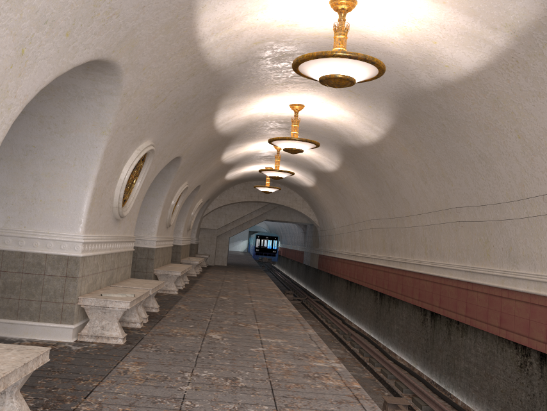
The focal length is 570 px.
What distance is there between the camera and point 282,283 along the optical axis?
1392 inches

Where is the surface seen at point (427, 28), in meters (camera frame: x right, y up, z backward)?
(1.73, 1.98, -6.39)

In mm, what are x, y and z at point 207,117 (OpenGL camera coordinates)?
(-1166, 1558, -10016)

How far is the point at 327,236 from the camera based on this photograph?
77.7 feet

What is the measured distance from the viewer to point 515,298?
780cm

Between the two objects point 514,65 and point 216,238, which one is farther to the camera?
point 216,238

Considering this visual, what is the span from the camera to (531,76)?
5960 millimetres

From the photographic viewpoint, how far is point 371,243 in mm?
16028

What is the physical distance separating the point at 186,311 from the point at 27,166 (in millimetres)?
4306

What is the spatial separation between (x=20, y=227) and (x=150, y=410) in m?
3.28

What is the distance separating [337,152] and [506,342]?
278 inches

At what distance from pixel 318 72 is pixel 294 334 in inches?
163

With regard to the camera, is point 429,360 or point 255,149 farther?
point 255,149

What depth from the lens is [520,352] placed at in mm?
7753

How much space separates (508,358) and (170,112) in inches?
230

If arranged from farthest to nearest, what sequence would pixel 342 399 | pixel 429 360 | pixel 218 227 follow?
pixel 218 227 > pixel 429 360 > pixel 342 399

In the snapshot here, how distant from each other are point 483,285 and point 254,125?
6.05 metres

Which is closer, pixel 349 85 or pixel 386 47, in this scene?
pixel 349 85

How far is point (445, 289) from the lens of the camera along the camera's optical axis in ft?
33.9

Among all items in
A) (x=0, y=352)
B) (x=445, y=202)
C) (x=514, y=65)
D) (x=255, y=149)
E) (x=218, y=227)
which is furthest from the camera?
(x=218, y=227)

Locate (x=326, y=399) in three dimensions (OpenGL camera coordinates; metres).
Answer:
(0.47, -1.70, -5.07)

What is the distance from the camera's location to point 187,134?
33.1ft

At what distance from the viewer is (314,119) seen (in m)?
12.0
